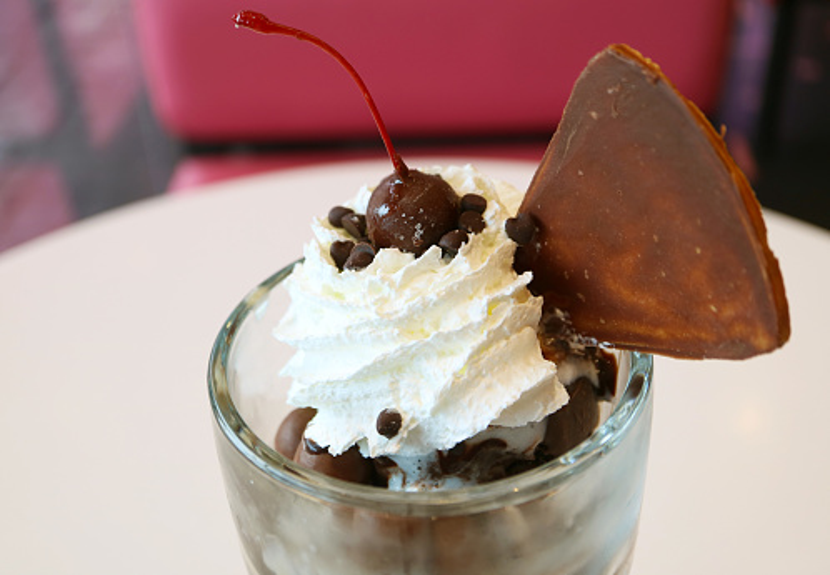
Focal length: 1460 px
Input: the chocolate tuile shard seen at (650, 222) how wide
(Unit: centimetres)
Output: 6.3cm
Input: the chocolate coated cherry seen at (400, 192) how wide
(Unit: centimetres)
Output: 2.0cm
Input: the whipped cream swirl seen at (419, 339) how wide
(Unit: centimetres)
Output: 5.6cm
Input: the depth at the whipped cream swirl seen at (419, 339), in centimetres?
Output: 29.9cm
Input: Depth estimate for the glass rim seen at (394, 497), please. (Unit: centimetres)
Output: 26.9cm
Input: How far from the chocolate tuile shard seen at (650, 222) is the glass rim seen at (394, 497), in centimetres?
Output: 7.6cm
